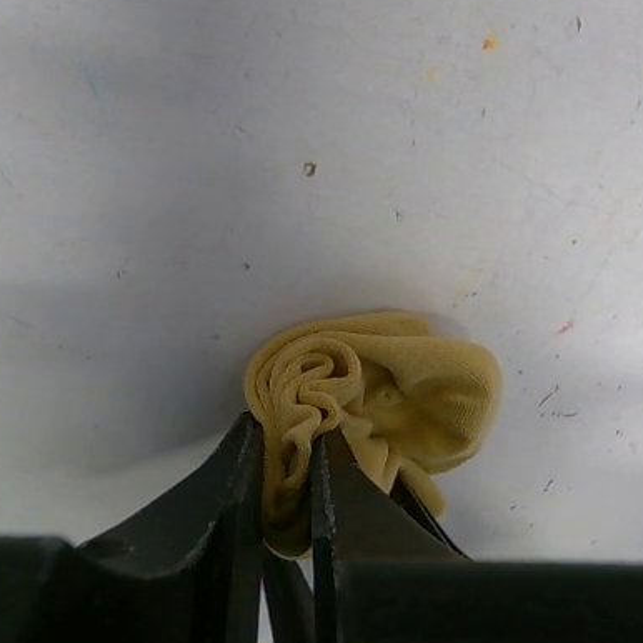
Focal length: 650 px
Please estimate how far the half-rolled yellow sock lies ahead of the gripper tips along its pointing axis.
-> 12 mm
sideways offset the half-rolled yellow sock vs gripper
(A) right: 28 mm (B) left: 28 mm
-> A
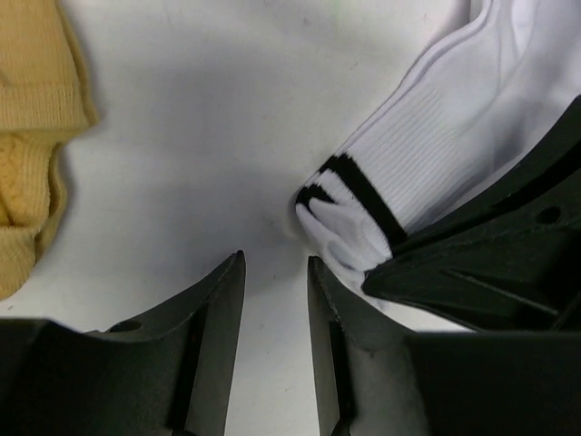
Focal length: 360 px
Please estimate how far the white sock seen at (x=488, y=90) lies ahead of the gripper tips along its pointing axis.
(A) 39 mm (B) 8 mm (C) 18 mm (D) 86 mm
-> D
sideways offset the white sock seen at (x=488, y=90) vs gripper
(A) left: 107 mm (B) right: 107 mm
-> B
